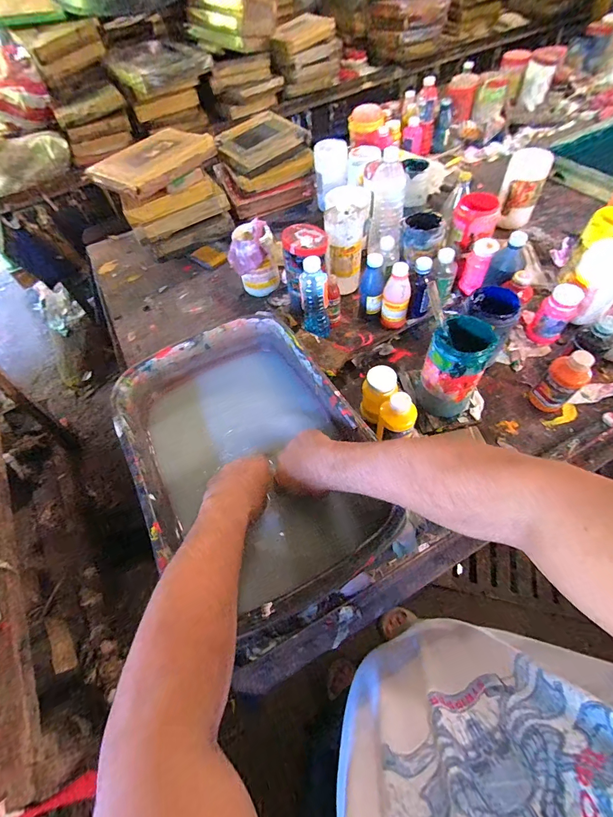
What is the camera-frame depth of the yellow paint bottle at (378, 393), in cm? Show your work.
Edge pixels: (392, 368), (361, 416)
Physical size parallel to the image plane ≈ 10.1 cm
Size in pixels = √((392 − 361)² + (416 − 368)²) = 57 px
Focal length ≈ 360 px
Depth = focal length × physical size / size in pixels = 360 × 10.1 / 57 = 63.8 cm
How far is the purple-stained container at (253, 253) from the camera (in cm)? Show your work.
Edge pixels: (246, 222), (259, 297)
Physical size parallel to the image plane ≈ 18.5 cm
Size in pixels = √((259 − 246)² + (297 − 222)²) = 76 px
Depth = focal length × physical size / size in pixels = 360 × 18.5 / 76 = 87.6 cm
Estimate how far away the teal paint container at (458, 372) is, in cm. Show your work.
Edge pixels: (476, 317), (428, 413)
Physical size parallel to the image plane ≈ 18.4 cm
Size in pixels = √((476 − 428)² + (413 − 317)²) = 107 px
Depth = focal length × physical size / size in pixels = 360 × 18.4 / 107 = 61.9 cm
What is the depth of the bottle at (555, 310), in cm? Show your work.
Edge pixels: (576, 285), (533, 343)
Physical size parallel to the image plane ≈ 14.5 cm
Size in pixels = √((576 − 533)² + (343 − 285)²) = 72 px
Depth = focal length × physical size / size in pixels = 360 × 14.5 / 72 = 72.5 cm
